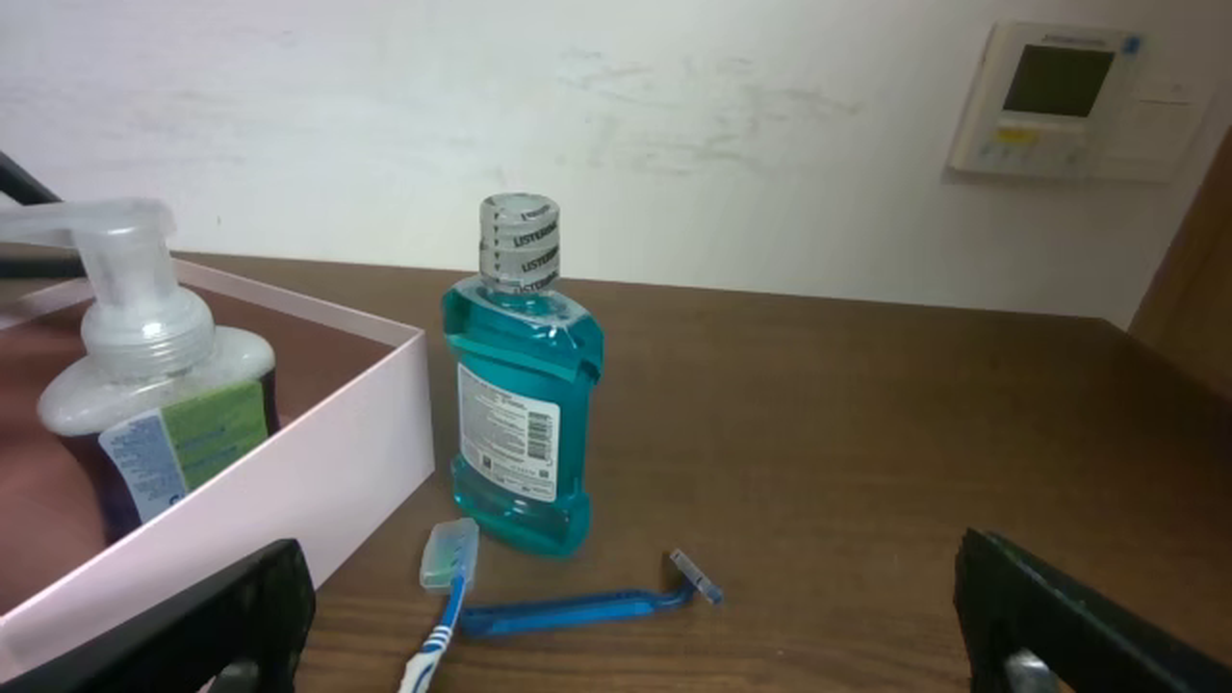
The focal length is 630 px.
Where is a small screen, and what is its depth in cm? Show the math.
Pixel: (1063, 101)
Edge pixels: (1056, 115), (1061, 46)
Size in pixels = sqrt((1061 - 1056)^2 + (115 - 46)^2) = 69 px
Actual size ≈ 5.7 cm
Distance from the camera = focal length * actual size / size in pixels = 630 * 5.7 / 69 = 52.0 cm
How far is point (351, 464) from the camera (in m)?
0.290
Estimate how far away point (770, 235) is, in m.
0.614
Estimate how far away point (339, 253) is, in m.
0.614
